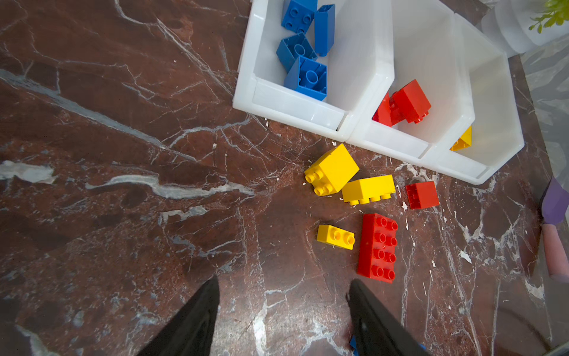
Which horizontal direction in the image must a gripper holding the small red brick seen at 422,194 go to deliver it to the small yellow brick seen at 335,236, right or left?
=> left
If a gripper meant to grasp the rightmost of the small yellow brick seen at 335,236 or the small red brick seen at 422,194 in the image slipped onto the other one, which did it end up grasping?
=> the small yellow brick
